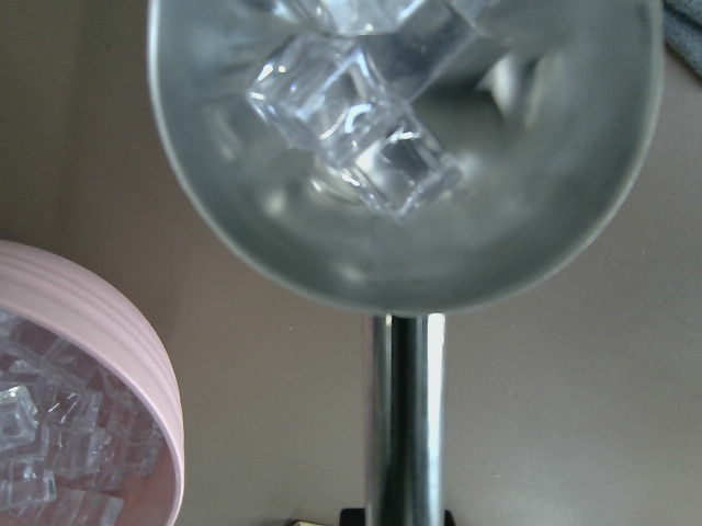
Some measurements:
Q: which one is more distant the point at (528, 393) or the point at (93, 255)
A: The point at (528, 393), I'd say.
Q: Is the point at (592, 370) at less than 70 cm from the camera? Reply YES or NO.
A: YES
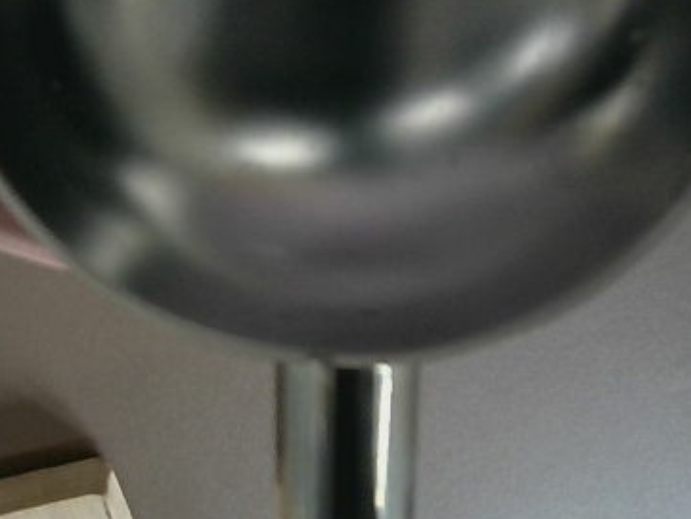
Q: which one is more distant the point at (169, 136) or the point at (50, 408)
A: The point at (50, 408), I'd say.
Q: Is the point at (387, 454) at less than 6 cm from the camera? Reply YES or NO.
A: NO
